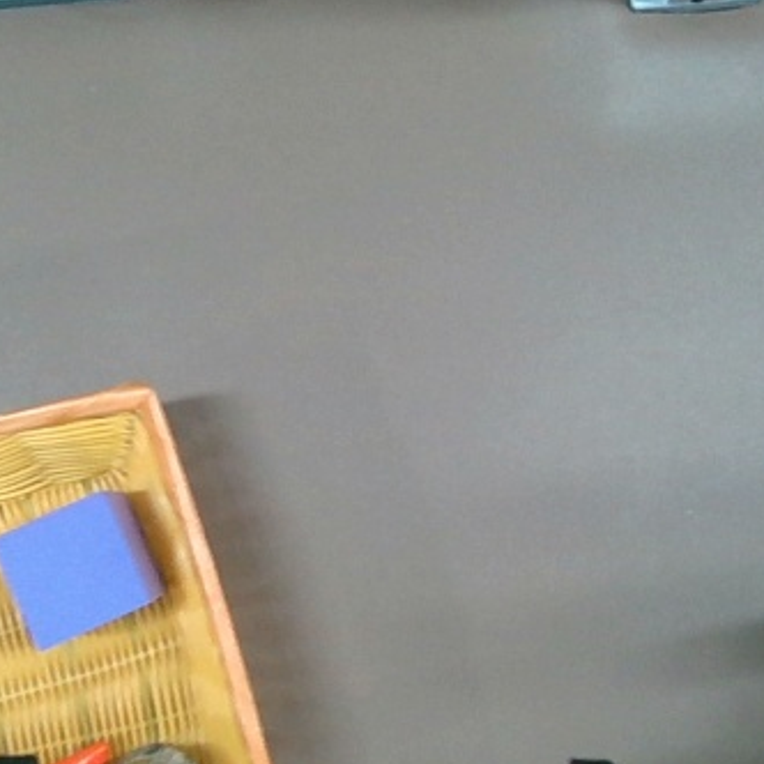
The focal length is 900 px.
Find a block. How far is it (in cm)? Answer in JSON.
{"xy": [74, 567], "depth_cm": 43.4}
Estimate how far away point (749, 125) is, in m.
0.532
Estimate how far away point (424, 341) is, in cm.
51.5
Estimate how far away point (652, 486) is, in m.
0.520
